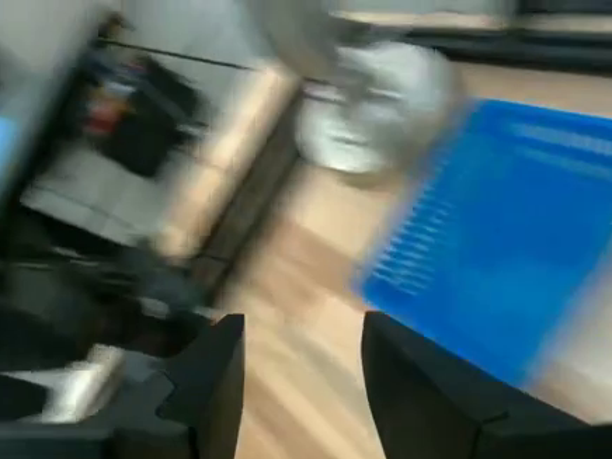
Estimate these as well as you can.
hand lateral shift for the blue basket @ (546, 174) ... Right 0.18 m
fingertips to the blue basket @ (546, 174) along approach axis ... 0.21 m
